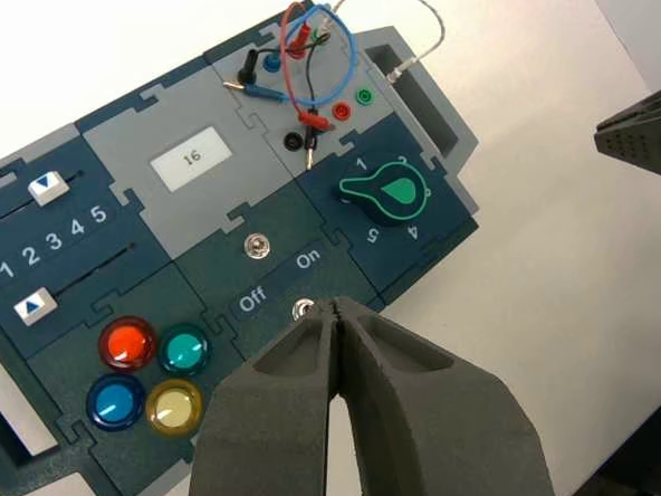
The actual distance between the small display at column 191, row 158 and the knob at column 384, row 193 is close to 13.3 cm.
